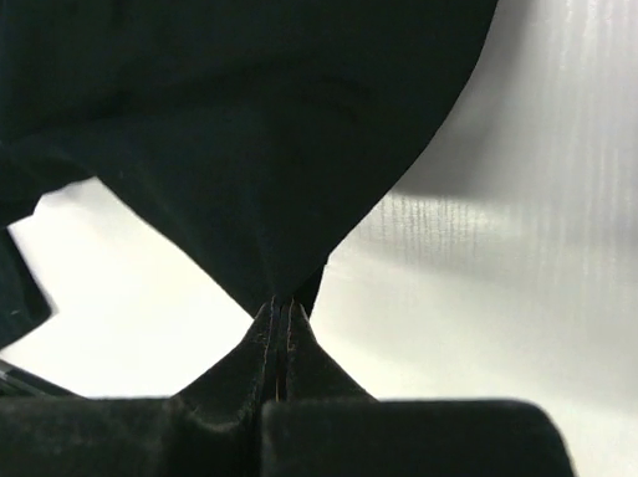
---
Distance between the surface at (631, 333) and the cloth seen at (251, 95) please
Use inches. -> 6.4 inches
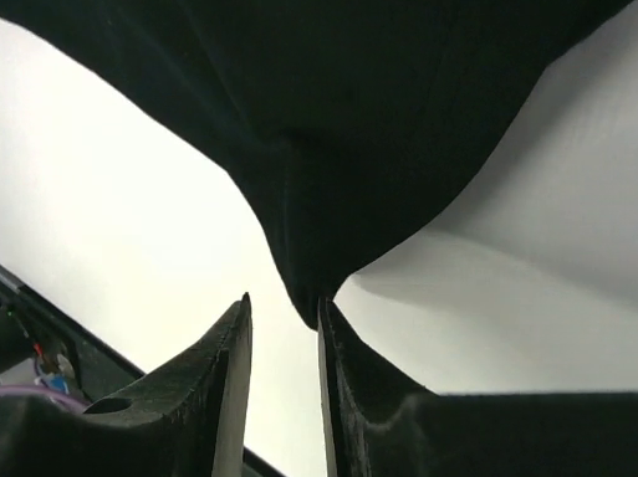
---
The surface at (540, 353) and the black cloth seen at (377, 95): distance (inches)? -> 4.1 inches
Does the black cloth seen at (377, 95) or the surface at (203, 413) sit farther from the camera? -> the black cloth seen at (377, 95)
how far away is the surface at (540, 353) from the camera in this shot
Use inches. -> 6.7 inches
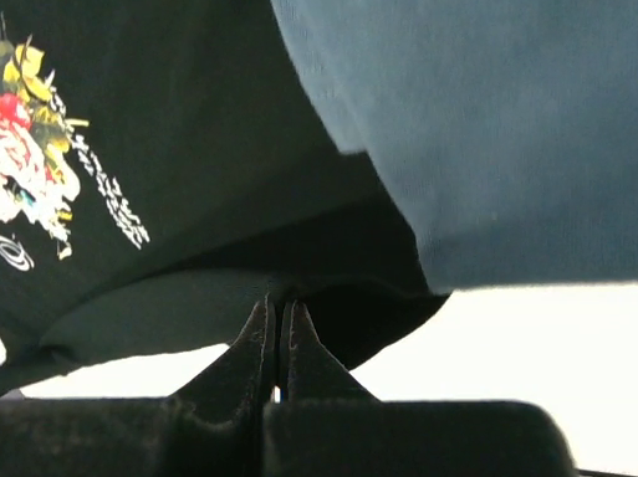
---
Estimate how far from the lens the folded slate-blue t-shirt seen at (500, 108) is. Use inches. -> 3.6 inches
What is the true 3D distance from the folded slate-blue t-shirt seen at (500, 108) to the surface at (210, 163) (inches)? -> 7.3 inches
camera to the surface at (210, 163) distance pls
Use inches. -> 10.0 inches
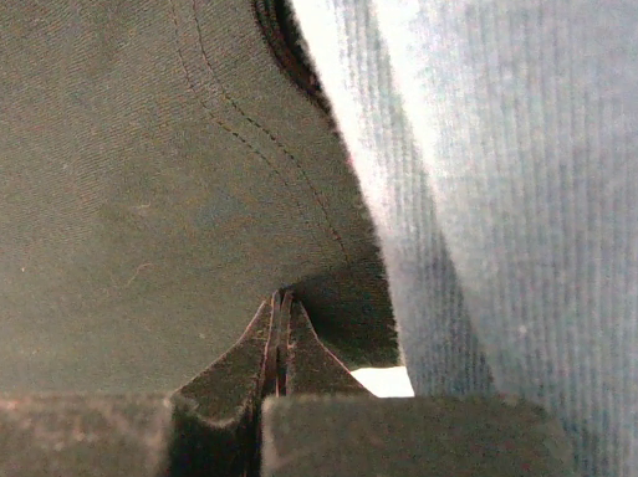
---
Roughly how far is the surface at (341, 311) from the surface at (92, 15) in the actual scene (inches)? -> 4.1 inches
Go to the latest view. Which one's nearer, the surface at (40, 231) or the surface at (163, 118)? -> the surface at (163, 118)
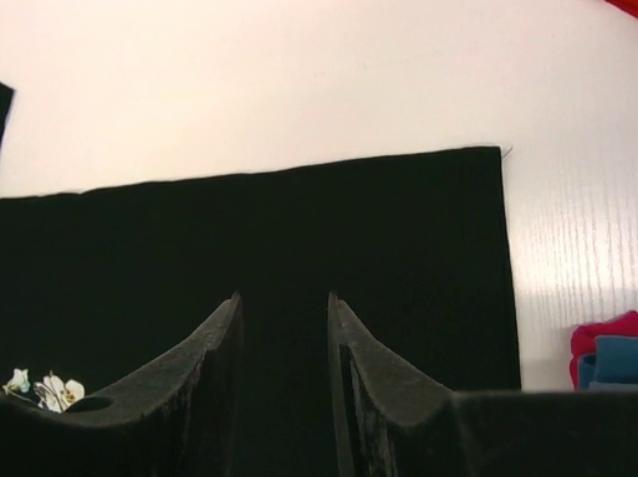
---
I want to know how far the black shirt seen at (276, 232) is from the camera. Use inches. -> 12.7 inches
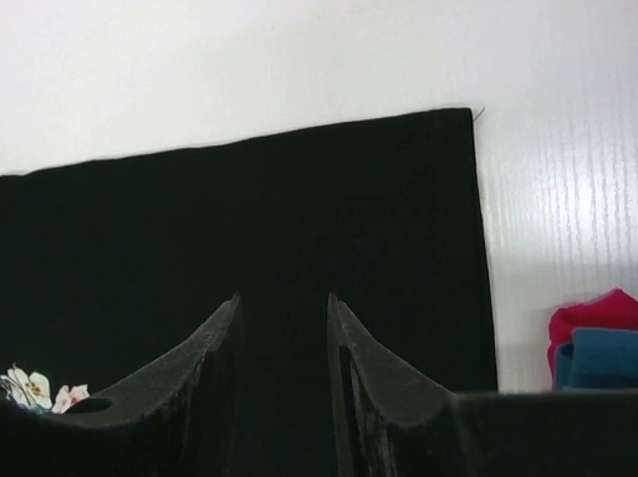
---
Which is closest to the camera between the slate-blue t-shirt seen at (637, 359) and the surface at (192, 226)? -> the slate-blue t-shirt seen at (637, 359)
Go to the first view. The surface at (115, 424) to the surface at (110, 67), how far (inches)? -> 8.6 inches
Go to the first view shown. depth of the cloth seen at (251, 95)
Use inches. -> 7.4 inches
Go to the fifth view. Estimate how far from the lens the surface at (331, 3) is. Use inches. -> 12.8 inches
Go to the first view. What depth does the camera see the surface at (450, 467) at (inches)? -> 1.2 inches
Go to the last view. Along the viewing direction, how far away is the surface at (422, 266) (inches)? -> 10.2 inches
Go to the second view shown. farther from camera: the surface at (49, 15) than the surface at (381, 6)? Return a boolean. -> true
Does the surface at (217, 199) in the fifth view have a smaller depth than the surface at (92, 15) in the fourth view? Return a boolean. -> false
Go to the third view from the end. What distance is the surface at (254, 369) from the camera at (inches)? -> 3.6 inches
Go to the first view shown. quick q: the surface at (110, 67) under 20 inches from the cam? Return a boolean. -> true
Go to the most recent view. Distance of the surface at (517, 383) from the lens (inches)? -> 9.7 inches
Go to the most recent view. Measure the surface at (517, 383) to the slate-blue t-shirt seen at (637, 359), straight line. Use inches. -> 2.9 inches
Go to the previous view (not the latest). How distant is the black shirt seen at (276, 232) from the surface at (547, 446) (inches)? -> 11.6 inches
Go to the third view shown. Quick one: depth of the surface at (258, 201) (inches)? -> 9.8 inches
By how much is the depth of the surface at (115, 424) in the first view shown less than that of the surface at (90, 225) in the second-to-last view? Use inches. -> 13.4 inches
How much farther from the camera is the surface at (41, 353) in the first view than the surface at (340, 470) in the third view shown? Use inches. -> 16.0 inches
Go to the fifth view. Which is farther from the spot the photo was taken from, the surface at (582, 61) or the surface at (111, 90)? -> the surface at (111, 90)
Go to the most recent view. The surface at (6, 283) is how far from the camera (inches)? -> 14.1 inches
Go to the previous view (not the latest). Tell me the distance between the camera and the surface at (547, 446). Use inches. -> 1.3 inches
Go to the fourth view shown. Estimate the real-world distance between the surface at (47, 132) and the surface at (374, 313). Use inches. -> 4.3 inches
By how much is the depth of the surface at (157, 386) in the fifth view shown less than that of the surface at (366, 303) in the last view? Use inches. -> 7.3 inches
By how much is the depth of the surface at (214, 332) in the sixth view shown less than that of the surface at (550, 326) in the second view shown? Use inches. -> 1.9 inches
